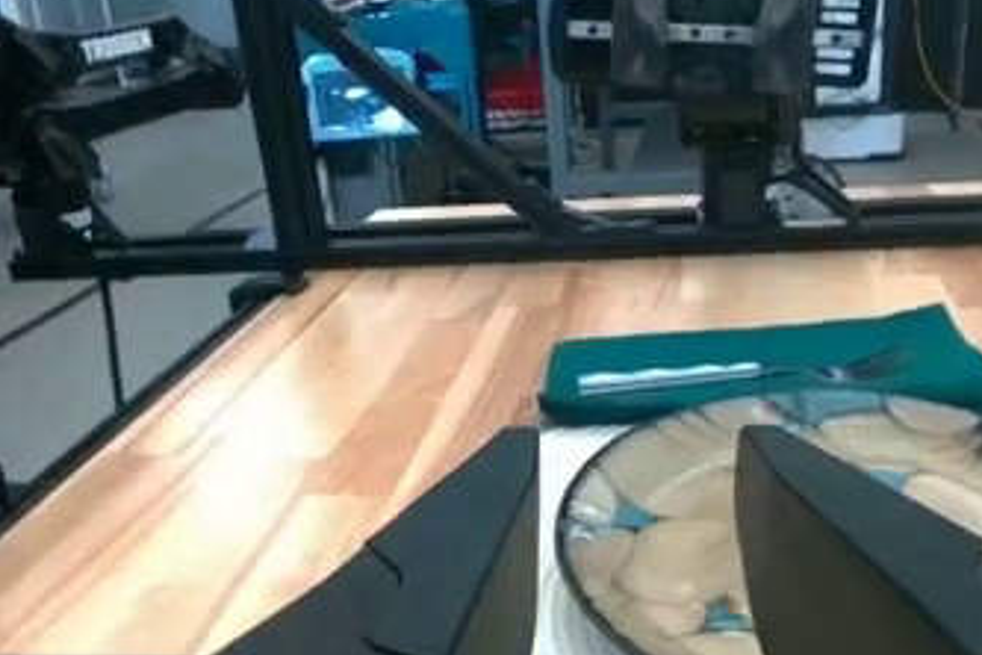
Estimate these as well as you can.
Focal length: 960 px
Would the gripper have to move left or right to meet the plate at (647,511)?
Looks like right.
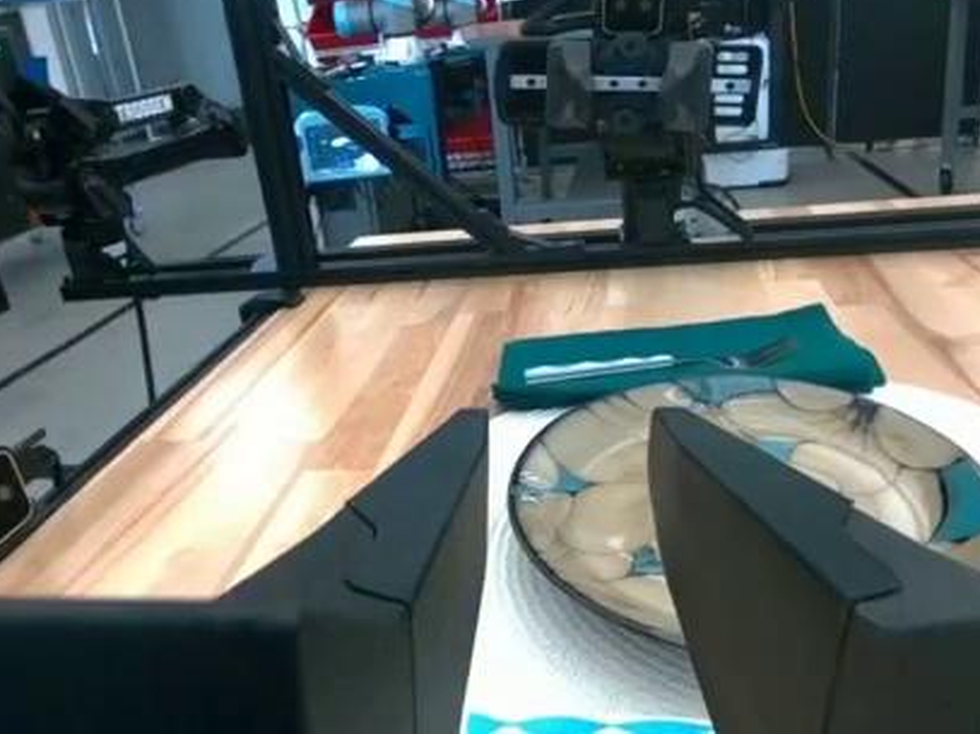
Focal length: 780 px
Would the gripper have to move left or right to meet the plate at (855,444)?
Looks like right.
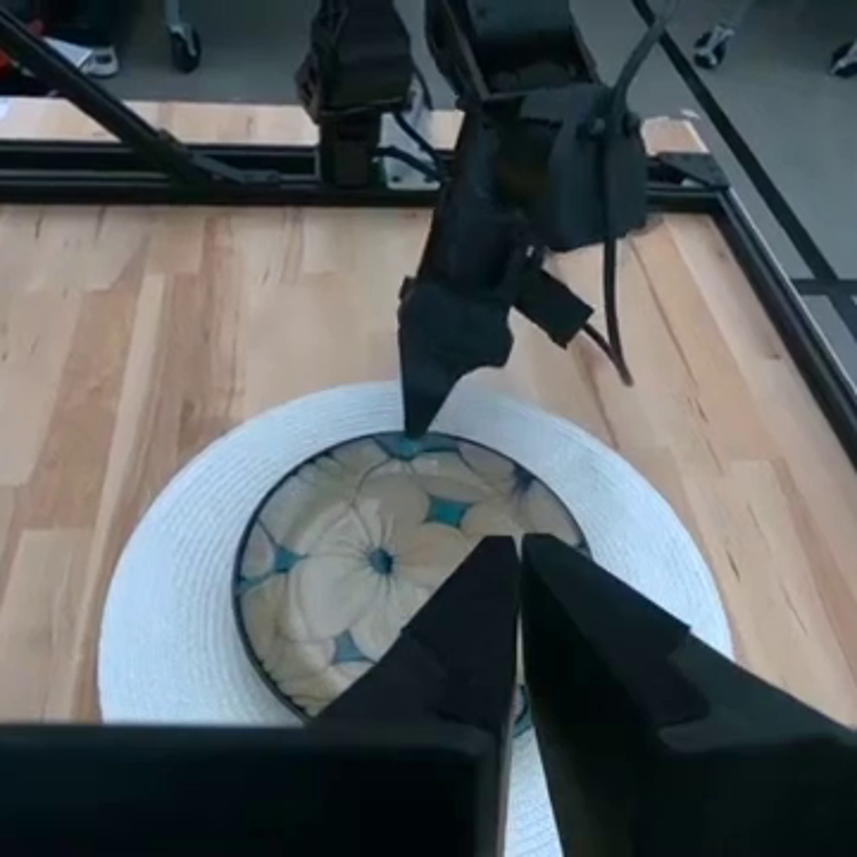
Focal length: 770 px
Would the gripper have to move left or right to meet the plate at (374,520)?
Looks like left.
